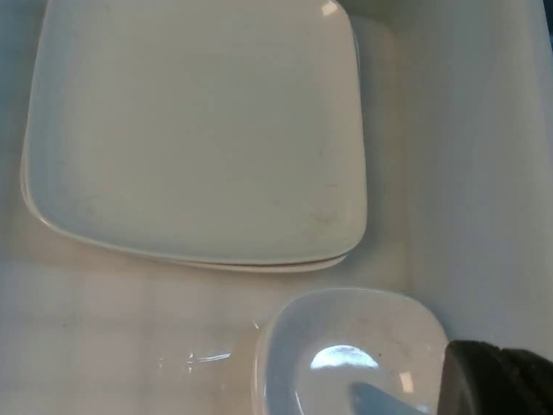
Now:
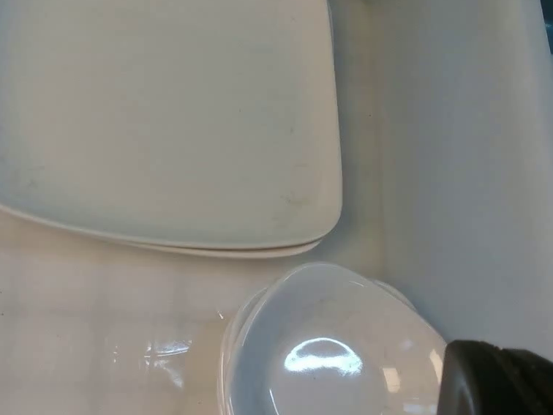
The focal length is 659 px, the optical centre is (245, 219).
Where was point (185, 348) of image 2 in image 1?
[225, 354]
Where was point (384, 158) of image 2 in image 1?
[408, 177]
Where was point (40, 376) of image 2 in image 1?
[97, 380]
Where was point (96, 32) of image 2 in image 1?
[141, 73]
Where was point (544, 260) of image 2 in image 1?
[544, 274]
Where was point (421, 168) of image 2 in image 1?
[440, 187]
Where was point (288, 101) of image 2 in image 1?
[316, 127]
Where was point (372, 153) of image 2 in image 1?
[397, 172]
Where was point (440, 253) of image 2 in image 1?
[456, 267]
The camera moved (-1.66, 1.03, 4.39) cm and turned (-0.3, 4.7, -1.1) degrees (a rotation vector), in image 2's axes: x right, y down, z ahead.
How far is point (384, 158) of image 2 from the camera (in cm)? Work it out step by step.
In image 1: (408, 177)
Lens distortion: small
With the camera's turn undone = (408, 177) rotated by (0.3, -4.7, 1.1) degrees = (352, 177)
Parallax in x = 352 - 384 = -32 px
Pixels from centre = 352 - 245 = 107 px
Depth = (focal length × move right - pixels from centre × move ahead) / parallax = (659 × (-1.66) - 107 × 4.39) / (-32) = (-1093.94 - 469.73) / (-32) = -1563.67 / (-32) = 48.9 cm
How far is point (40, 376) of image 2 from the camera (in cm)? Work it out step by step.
In image 1: (97, 380)
Lens distortion: small
With the camera's turn undone = (97, 380) rotated by (0.3, -4.7, 1.1) degrees = (36, 376)
Parallax in x = 36 - 40 = -4 px, too small to triangulate
Depth by eye ≈ 36.0 cm
